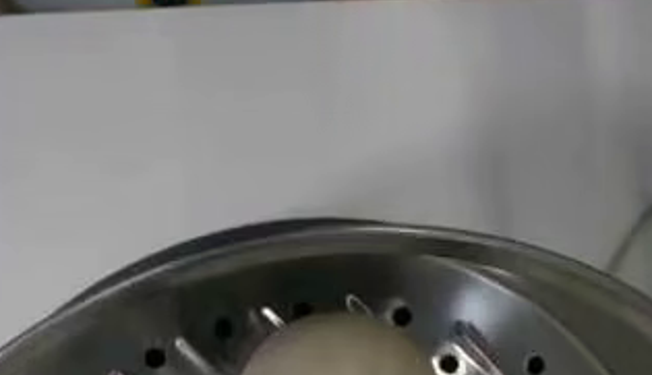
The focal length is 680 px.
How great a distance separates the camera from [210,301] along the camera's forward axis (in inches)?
8.77

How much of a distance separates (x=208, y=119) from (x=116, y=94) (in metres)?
0.05

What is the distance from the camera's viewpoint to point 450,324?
241 mm

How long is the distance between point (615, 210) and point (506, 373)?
21.4 cm

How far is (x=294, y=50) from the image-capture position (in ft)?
1.28

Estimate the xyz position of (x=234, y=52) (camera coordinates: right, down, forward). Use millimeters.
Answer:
(-51, -74, 384)

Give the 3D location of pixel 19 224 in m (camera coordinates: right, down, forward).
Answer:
(-0.161, 0.020, 0.350)

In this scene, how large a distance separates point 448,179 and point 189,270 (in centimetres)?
25.4

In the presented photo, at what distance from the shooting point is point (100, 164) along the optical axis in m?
0.36

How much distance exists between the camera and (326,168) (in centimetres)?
38.9

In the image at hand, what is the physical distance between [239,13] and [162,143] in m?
0.09

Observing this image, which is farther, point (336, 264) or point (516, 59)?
point (516, 59)

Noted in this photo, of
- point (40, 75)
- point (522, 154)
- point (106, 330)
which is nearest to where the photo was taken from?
point (106, 330)

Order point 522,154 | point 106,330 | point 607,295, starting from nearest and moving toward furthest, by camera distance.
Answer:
point 607,295 < point 106,330 < point 522,154

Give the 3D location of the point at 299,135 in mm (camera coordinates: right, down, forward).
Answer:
(-15, -28, 388)

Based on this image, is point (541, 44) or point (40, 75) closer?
point (40, 75)

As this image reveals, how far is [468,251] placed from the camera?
0.17 m

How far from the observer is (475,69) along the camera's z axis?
1.347ft

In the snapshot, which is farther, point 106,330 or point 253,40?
point 253,40

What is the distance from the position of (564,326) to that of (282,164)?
192 millimetres

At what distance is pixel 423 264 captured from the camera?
0.24m

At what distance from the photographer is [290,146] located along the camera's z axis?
38.6cm

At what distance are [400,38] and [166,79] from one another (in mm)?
136
